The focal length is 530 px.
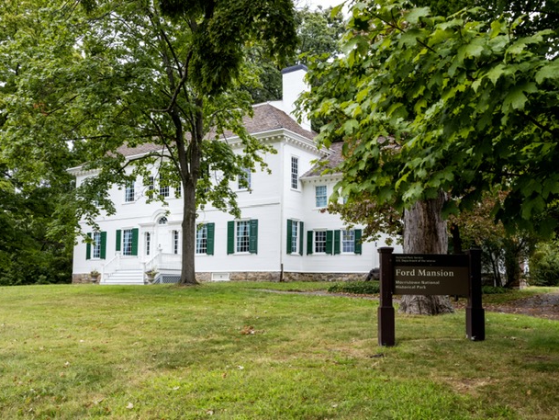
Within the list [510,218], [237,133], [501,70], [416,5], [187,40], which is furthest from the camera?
[237,133]

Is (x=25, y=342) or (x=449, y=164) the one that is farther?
(x=25, y=342)

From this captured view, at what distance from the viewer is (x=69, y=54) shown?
51.2 ft

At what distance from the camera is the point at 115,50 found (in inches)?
641

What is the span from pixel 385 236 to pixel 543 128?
65.0 feet

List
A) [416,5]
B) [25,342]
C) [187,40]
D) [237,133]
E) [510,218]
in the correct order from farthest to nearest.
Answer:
[237,133] → [187,40] → [25,342] → [416,5] → [510,218]

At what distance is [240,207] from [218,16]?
17.9 metres

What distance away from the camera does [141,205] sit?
2947 centimetres

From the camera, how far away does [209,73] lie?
8.21 metres

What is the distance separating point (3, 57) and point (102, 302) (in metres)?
8.35

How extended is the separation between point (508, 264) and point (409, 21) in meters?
20.7

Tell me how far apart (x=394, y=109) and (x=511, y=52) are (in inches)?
38.2

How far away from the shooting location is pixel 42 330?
8703 millimetres

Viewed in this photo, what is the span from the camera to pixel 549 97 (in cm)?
359

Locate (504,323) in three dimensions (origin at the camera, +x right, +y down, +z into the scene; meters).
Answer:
(3.92, 1.99, 9.22)

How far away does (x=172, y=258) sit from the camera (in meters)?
27.3

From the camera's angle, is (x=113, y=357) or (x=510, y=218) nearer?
(x=510, y=218)

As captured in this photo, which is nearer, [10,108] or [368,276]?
[10,108]

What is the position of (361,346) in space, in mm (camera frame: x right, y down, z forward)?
(1073, 1783, 6953)

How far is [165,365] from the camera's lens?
20.1 feet

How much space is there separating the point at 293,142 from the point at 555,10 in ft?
66.8

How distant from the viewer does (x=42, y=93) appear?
1557 cm

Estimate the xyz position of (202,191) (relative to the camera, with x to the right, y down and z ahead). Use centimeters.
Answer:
(-299, -71, 2060)
